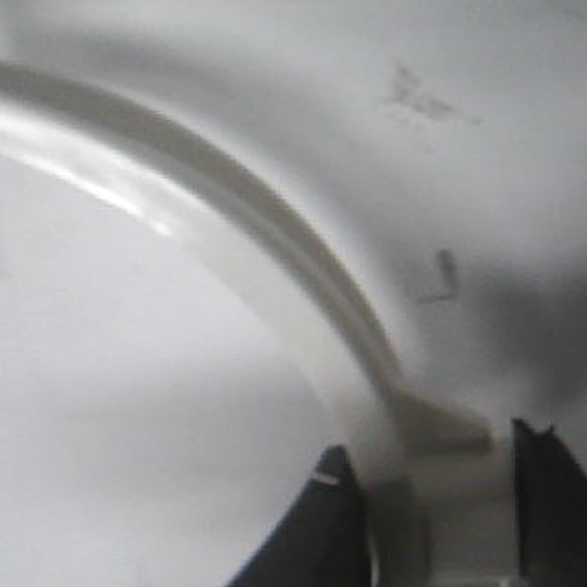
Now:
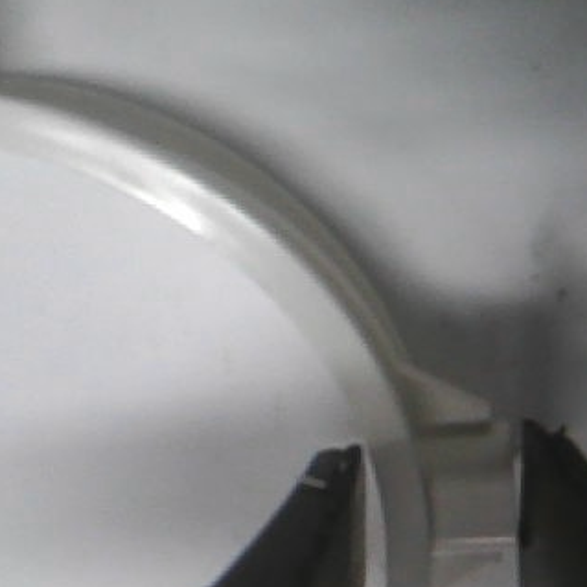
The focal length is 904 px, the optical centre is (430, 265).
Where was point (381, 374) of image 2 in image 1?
moved
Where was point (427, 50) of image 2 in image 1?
out of view
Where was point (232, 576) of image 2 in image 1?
on the gripper
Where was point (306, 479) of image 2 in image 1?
on the gripper
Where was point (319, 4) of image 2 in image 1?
out of view
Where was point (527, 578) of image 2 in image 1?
on the gripper
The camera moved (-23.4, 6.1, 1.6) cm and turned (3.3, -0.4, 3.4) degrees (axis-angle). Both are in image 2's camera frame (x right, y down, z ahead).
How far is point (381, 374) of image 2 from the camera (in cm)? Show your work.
Match in image 1: it moved, so can't triangulate
Estimated depth ≈ 12.4 cm
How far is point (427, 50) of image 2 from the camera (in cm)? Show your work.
Match in image 1: out of view, so can't triangulate
Estimated depth ≈ 12.6 cm
